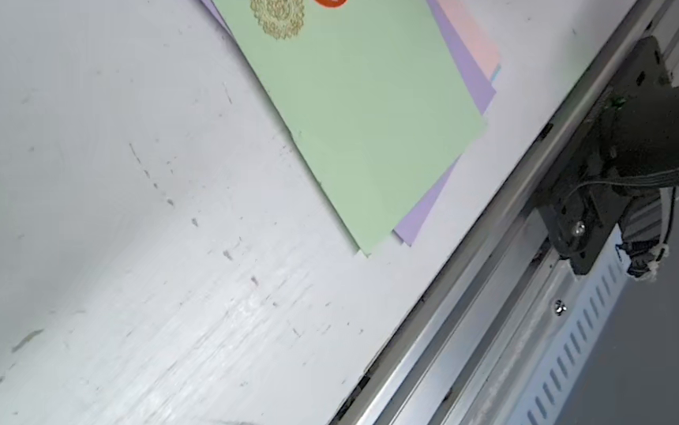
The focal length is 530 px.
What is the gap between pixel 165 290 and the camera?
0.203 metres

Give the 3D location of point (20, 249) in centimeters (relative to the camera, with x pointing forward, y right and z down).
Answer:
(17.6, -10.7, 1.2)

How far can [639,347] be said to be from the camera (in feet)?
1.374

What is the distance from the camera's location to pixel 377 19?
10.90 inches

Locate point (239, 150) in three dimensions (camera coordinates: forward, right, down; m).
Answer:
(0.226, -0.043, -0.024)

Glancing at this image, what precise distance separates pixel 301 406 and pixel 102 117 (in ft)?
0.459

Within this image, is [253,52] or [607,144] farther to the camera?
[607,144]

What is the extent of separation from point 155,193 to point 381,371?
138 millimetres

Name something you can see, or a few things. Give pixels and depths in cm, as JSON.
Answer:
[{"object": "green envelope", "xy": [318, 56], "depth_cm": 25.3}]

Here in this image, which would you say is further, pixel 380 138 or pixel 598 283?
pixel 598 283

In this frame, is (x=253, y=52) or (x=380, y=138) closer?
(x=253, y=52)

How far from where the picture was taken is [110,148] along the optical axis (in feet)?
0.641

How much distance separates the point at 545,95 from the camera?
0.363 meters

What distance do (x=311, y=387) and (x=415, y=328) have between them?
0.069m

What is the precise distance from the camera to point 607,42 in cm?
42.7

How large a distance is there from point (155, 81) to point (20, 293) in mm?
87

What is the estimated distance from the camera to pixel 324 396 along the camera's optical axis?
0.797ft

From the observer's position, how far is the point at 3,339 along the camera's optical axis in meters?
0.171
